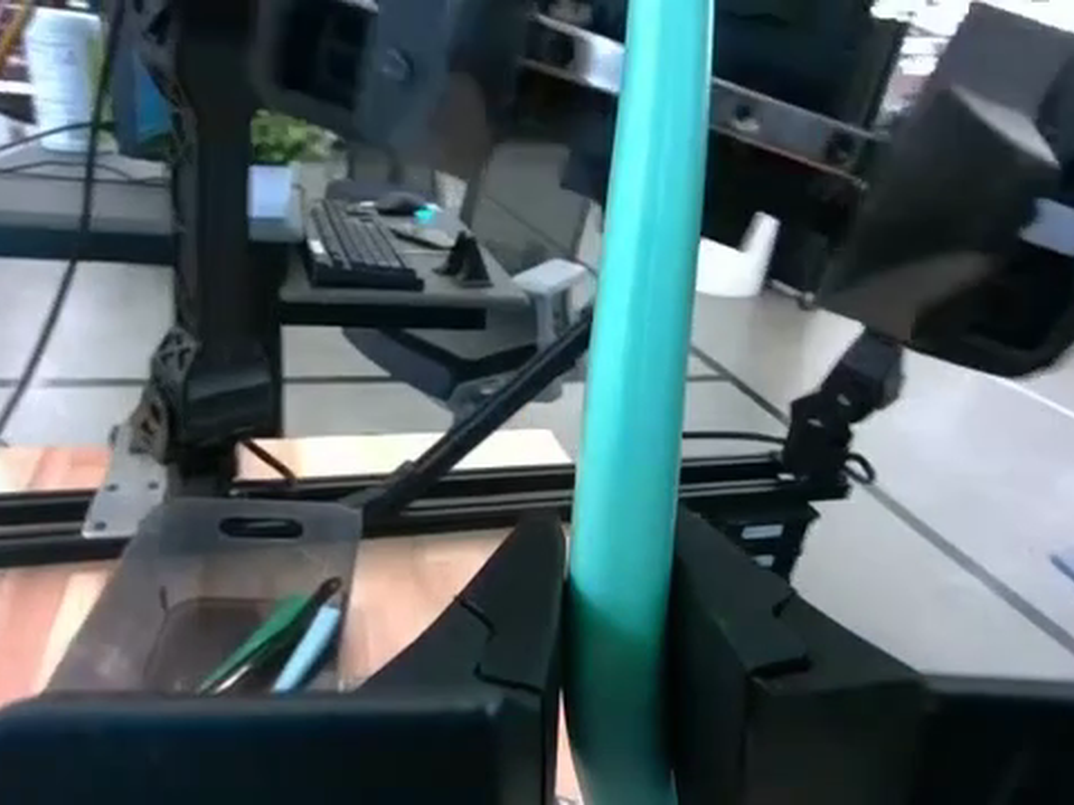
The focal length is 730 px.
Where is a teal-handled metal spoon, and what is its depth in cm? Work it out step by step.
Location: (638, 356)
Endpoints: (585, 399), (683, 404)
Apparent size = sqrt((683 - 585)**2 + (404 - 399)**2) = 98 px
Actual size ~ 1.1 cm
Depth = focal length * actual size / apparent size = 730 * 1.1 / 98 = 8.2 cm
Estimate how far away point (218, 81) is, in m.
0.418
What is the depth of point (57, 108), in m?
1.149
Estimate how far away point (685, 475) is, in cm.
75.0
